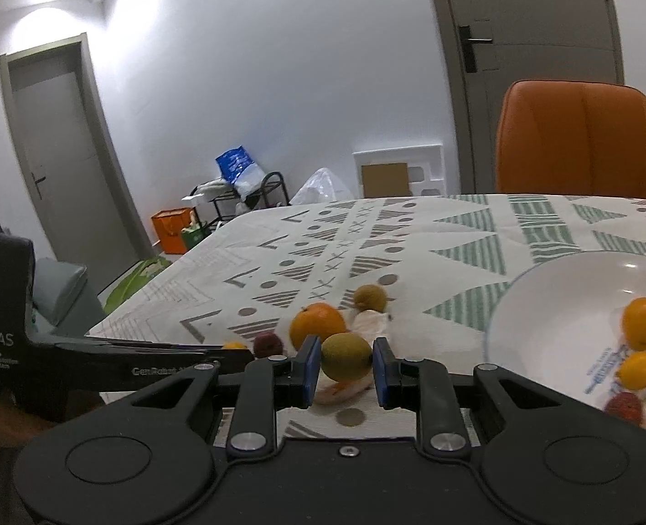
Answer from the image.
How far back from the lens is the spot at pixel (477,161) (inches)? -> ~58.2 inches
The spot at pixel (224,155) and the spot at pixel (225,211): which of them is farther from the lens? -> The spot at pixel (225,211)
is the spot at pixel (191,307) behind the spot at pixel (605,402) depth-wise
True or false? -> True
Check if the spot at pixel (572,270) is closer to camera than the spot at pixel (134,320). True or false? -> True
